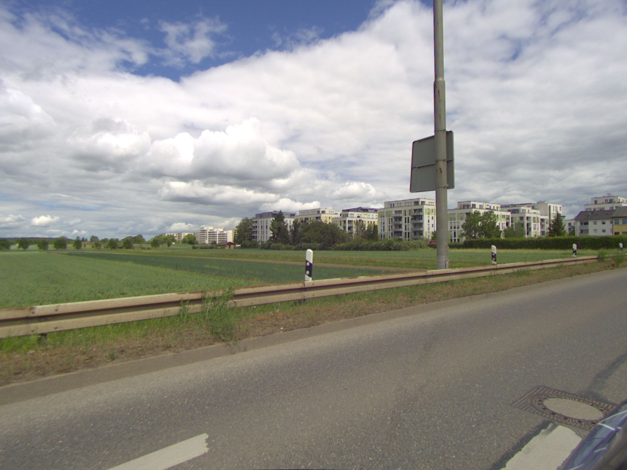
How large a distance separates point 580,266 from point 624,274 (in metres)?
2.02

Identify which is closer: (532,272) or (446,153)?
(446,153)

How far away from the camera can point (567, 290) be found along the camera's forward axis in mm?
11141

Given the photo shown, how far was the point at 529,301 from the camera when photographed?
9256 millimetres

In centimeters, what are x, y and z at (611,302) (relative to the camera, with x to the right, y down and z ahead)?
(674, 148, 912)

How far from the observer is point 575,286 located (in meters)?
12.1

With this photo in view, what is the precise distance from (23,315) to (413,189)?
1258 centimetres

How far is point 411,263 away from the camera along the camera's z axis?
1886 inches

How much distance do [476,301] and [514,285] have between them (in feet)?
8.36

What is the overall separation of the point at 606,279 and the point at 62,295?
2080 centimetres

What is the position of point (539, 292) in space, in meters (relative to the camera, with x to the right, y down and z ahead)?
(6.06, 1.48, 10.72)

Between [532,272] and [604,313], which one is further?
[532,272]

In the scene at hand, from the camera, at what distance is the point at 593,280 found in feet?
45.0

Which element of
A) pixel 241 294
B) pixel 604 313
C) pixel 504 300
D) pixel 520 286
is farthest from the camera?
pixel 241 294

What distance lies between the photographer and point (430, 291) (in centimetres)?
857

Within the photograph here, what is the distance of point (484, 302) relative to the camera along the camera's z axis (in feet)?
29.2

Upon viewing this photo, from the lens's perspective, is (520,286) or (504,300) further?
(520,286)

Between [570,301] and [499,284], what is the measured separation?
1538 mm

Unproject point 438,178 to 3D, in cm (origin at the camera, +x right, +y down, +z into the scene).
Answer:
(332, -145, 1049)

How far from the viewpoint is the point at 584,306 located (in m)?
8.75

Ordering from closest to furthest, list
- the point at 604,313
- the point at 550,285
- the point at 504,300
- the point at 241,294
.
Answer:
the point at 604,313
the point at 504,300
the point at 550,285
the point at 241,294

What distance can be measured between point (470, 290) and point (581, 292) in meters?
3.95

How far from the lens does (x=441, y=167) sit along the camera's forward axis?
10395 millimetres
